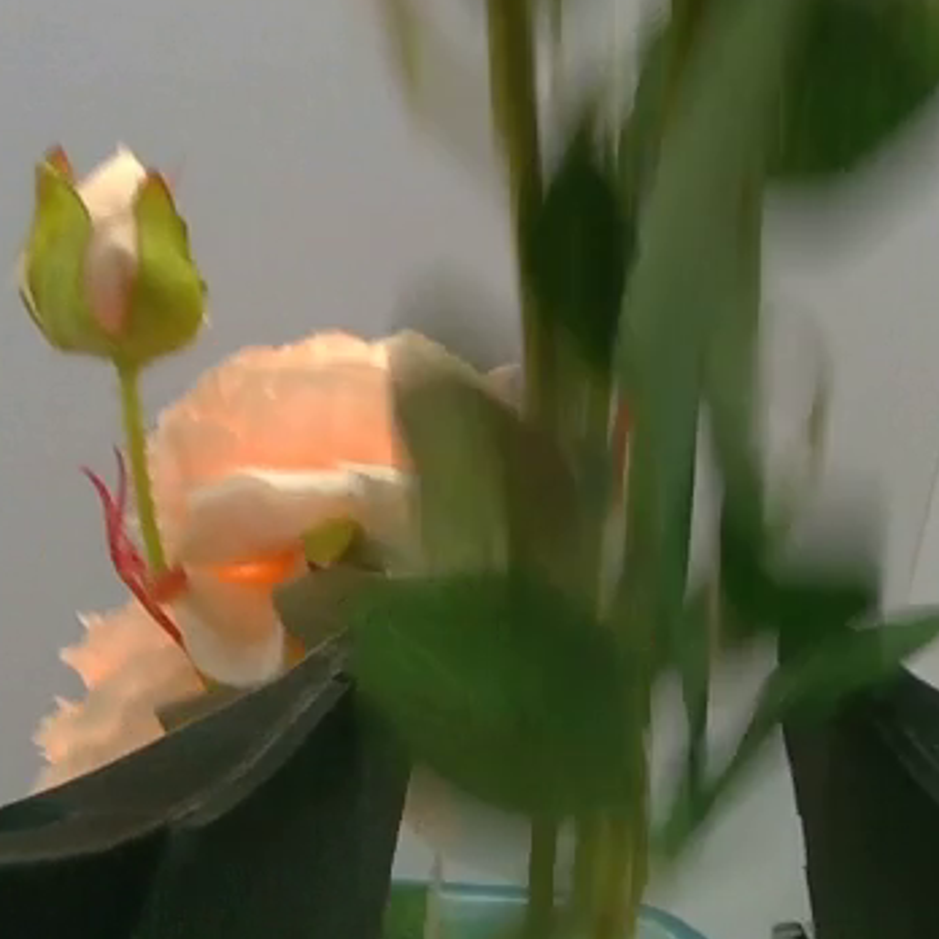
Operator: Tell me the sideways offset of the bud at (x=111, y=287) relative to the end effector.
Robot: Roughly 0.068 metres to the left for the bud at (x=111, y=287).
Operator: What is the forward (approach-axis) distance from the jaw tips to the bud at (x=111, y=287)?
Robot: Something like 0.035 metres.
